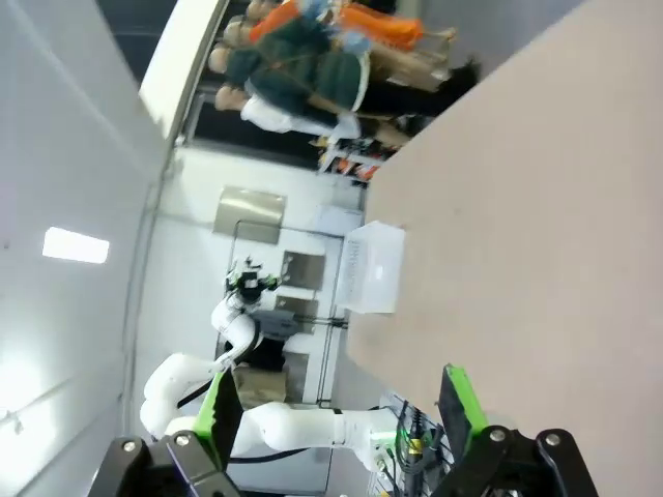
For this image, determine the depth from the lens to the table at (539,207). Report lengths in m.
0.420

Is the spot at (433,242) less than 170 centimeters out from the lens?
yes

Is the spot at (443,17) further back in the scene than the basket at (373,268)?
yes

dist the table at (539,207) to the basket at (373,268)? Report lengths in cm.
43.3

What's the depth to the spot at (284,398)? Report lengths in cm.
378.6

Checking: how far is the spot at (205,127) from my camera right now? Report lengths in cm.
396.9

